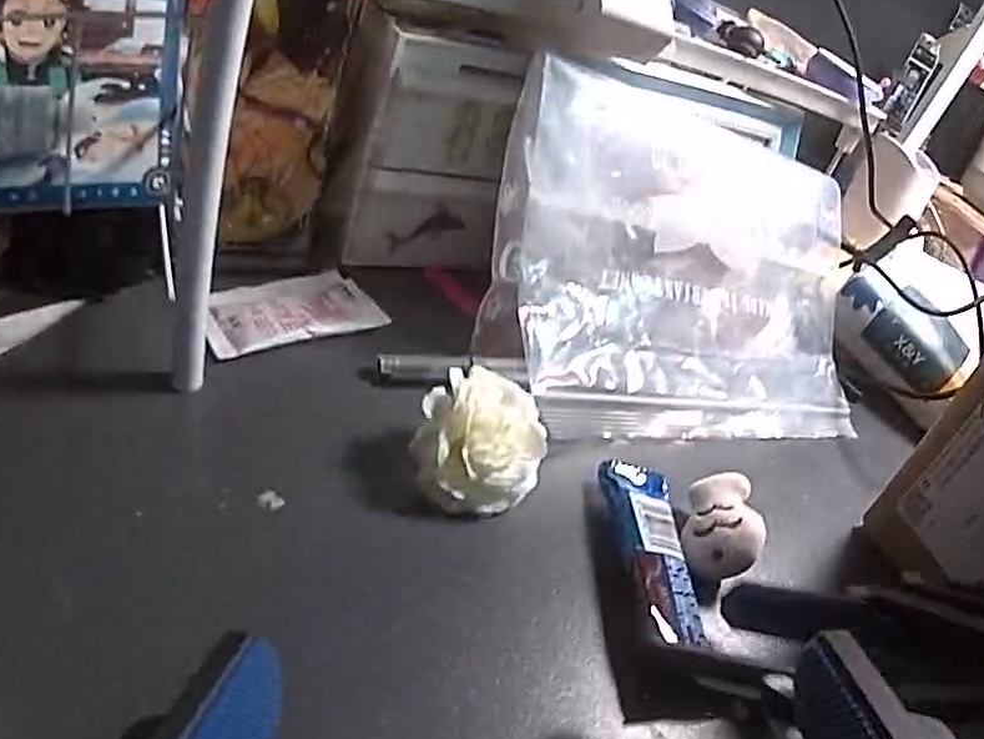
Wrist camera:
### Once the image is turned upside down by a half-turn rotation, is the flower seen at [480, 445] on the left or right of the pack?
Right.

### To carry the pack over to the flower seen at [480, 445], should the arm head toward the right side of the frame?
No.

